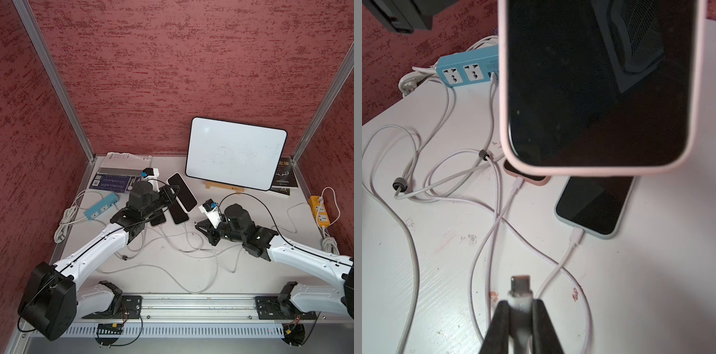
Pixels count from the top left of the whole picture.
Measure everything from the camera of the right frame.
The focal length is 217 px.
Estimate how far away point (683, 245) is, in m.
0.224
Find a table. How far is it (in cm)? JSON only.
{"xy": [697, 284], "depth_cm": 20.5}
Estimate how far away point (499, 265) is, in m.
0.261
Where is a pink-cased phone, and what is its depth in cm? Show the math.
Position in the image: (597, 84)
Edge pixels: (500, 88), (700, 88)
Size in the image = 700 - 500 = 200 px
Physical size ≈ 7.4 cm
Depth = focal length · physical size / size in the image = 217 · 7.4 / 200 = 8.0 cm
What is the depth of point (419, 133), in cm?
43.5
